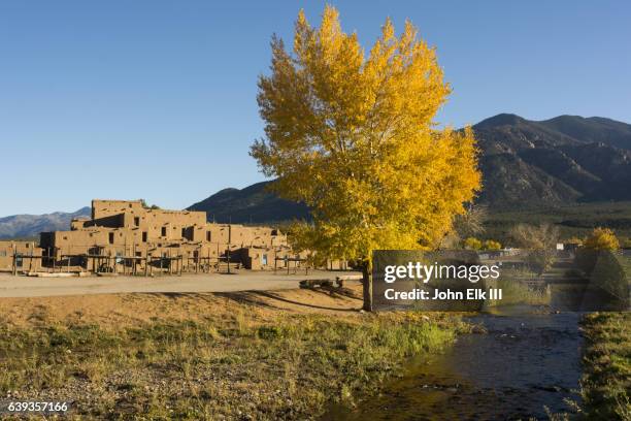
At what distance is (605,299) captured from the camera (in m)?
40.1

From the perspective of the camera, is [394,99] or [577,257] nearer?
[394,99]

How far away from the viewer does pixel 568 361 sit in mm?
19000

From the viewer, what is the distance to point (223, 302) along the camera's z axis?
26219mm

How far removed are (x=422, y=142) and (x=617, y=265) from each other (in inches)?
1179

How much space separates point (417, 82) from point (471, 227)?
28.5m

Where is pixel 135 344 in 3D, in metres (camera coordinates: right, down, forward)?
(-6.32, 4.69, 20.20)

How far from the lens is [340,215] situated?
77.4 ft

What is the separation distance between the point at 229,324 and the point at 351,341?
228 inches

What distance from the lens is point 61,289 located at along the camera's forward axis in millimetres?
33438

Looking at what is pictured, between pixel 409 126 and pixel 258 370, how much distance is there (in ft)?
40.2

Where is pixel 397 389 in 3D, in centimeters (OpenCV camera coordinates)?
(212, 462, 1484)

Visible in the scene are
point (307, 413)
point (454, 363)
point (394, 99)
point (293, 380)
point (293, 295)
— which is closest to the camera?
point (307, 413)

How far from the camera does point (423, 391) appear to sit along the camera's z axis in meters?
14.7

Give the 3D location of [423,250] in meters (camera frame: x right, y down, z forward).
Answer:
(5.01, 1.85, 26.75)

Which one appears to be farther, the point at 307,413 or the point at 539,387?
the point at 539,387

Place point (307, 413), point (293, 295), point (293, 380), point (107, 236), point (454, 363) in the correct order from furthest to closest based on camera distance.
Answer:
1. point (107, 236)
2. point (293, 295)
3. point (454, 363)
4. point (293, 380)
5. point (307, 413)

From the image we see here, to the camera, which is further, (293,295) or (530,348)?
(293,295)

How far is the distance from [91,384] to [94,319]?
9.00 metres

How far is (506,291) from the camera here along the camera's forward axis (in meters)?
41.2

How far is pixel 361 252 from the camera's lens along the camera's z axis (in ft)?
77.8

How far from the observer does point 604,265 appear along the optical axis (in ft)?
162

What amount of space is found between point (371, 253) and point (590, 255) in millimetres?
48283
